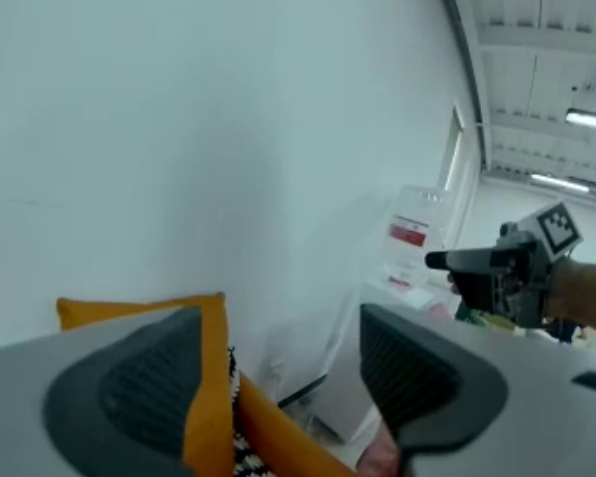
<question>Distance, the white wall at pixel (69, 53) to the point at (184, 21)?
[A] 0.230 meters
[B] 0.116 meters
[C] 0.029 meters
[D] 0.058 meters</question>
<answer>[A] 0.230 meters</answer>
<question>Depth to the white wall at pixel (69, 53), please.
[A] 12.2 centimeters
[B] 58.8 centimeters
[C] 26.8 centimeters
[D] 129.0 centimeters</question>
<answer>[C] 26.8 centimeters</answer>
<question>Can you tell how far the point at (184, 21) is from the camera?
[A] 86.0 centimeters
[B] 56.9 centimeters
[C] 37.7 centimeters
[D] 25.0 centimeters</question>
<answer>[C] 37.7 centimeters</answer>
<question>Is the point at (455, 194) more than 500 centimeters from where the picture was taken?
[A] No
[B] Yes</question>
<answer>[A] No</answer>
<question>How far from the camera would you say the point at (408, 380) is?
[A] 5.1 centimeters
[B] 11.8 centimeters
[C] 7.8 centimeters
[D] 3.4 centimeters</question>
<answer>[C] 7.8 centimeters</answer>
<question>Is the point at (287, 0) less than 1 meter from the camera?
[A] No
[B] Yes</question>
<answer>[B] Yes</answer>
